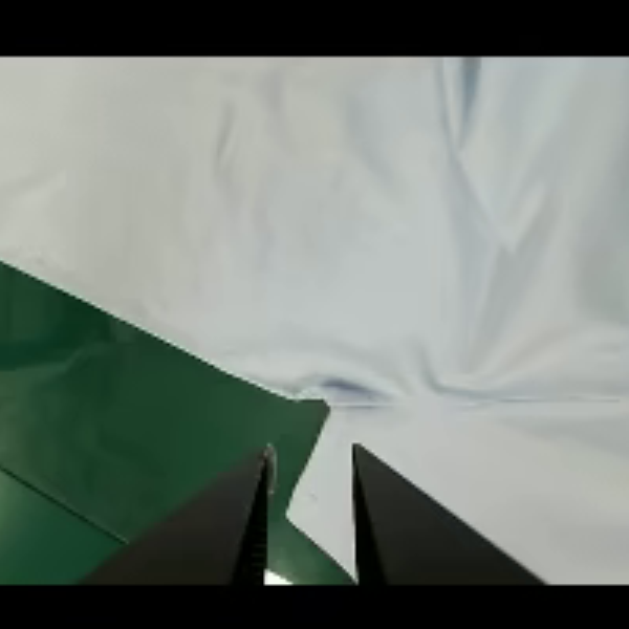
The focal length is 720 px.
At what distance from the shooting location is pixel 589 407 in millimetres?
344

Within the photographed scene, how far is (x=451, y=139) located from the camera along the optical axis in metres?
0.34

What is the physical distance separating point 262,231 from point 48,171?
15.8 centimetres

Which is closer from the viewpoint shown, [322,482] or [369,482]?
[369,482]

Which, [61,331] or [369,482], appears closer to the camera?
[369,482]

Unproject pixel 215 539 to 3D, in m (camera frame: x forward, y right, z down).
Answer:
(0.115, -0.016, 0.037)

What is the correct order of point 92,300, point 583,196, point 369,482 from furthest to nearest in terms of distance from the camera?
point 92,300 → point 583,196 → point 369,482

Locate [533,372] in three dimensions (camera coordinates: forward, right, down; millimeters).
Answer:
(350, 104, 28)

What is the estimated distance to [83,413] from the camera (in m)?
0.49

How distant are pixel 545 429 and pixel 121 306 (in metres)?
0.26

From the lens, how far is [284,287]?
39.9 cm

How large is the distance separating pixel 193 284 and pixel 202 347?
0.128ft

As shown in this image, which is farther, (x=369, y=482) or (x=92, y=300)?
(x=92, y=300)

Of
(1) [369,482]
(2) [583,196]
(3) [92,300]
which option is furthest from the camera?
(3) [92,300]

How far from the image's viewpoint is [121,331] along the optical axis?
460mm

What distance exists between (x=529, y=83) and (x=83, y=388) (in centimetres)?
33.3

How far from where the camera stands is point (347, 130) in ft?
1.20

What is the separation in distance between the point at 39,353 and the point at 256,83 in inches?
9.73

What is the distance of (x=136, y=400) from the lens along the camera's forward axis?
0.47 metres

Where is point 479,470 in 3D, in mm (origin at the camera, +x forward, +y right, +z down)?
(373, 85, 80)

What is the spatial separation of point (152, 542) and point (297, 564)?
0.35m

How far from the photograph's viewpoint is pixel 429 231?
0.36 m

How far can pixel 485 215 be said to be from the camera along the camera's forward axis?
0.34 meters
